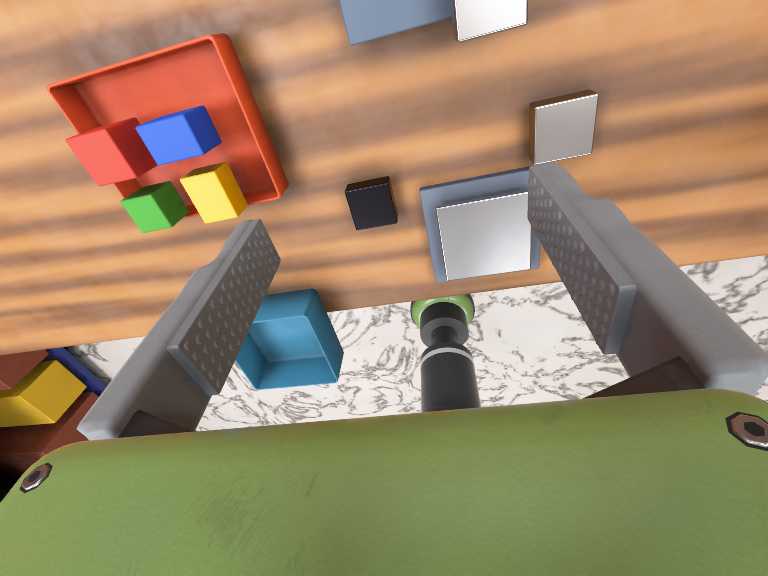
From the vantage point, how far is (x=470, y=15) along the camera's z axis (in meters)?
0.252

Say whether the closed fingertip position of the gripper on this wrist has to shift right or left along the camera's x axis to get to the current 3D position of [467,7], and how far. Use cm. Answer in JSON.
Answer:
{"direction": "right", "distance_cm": 5.5}

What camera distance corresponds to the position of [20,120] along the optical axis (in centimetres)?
38.9

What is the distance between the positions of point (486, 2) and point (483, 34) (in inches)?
0.71

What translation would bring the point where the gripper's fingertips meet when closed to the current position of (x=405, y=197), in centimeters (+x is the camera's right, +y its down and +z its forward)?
(2.2, -7.7, 26.8)

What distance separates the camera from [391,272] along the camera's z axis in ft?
1.569

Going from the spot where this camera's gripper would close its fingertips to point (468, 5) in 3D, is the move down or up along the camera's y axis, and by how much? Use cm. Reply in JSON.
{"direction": "up", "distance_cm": 16.9}

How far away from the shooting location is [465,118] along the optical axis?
356 millimetres

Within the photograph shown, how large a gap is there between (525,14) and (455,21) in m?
0.048

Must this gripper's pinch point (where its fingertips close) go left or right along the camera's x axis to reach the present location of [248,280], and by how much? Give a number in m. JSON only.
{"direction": "left", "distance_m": 0.052}

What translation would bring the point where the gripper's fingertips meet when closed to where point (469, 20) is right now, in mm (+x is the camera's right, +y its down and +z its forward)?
(58, -163, 110)

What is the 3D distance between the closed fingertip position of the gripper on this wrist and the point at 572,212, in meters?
0.067

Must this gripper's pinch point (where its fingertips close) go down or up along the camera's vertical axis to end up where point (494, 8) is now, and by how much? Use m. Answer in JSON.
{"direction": "up", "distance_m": 0.167}

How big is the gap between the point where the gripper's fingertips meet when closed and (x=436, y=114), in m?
0.262

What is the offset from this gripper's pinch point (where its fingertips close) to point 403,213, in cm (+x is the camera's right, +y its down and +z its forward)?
(2.0, -6.1, 28.1)

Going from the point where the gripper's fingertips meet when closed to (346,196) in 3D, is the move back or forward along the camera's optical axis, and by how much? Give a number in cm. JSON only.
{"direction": "forward", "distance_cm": 24.9}

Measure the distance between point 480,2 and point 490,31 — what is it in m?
0.019

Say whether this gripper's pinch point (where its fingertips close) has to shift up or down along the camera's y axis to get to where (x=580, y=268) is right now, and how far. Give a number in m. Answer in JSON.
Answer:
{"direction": "down", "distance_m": 0.023}

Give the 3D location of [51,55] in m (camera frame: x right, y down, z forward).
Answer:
(-0.325, -0.228, 0.348)

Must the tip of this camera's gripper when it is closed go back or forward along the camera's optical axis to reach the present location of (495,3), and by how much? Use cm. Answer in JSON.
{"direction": "forward", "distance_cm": 10.3}
